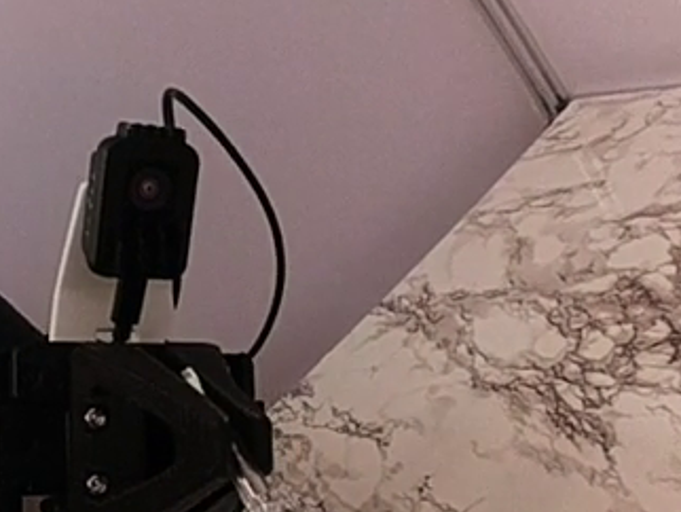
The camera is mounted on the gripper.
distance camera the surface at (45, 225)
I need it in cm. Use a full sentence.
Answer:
The camera's distance to the surface at (45, 225) comes out to 65.7 cm.
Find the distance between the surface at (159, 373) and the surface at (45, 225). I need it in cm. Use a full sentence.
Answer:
The surface at (45, 225) lies at a distance from the surface at (159, 373) of about 51.4 cm.
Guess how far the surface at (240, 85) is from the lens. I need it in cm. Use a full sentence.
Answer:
Seen from the camera, the surface at (240, 85) lies at a depth of 73.6 cm.
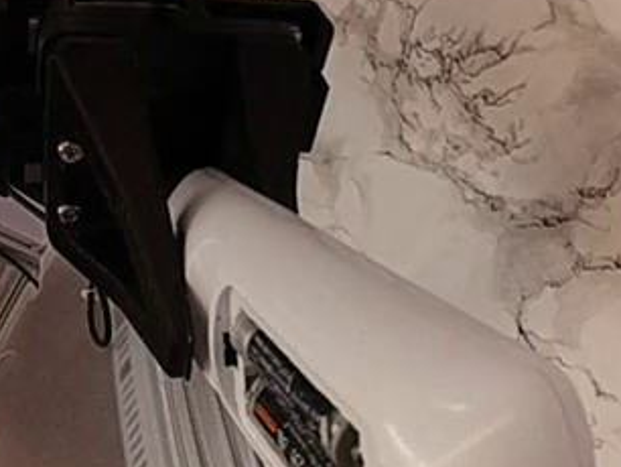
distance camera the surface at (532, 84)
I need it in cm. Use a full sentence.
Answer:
The camera's distance to the surface at (532, 84) comes out to 29.7 cm.
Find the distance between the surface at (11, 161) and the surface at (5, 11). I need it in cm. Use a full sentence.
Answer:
The surface at (5, 11) lies at a distance from the surface at (11, 161) of about 4.4 cm.
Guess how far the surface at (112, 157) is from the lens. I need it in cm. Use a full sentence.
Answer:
Seen from the camera, the surface at (112, 157) lies at a depth of 15.1 cm.
